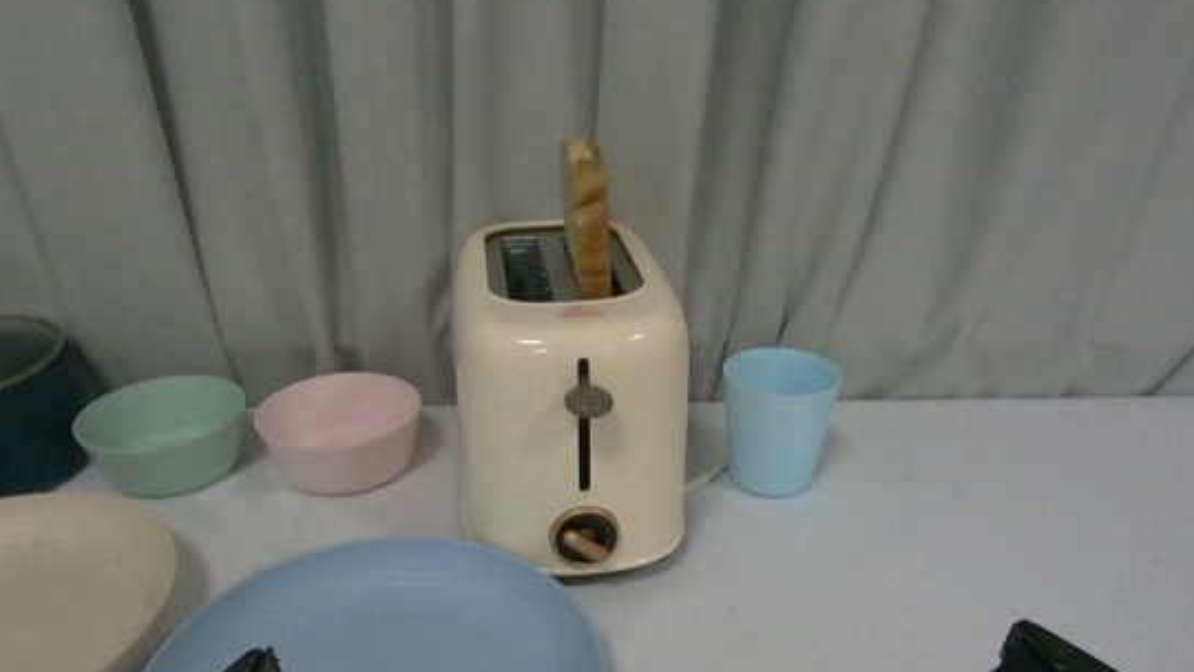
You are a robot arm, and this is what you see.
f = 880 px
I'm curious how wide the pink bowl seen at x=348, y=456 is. About 11.2 cm, judging by the image.
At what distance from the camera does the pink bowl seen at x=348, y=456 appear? Roughly 59.6 cm.
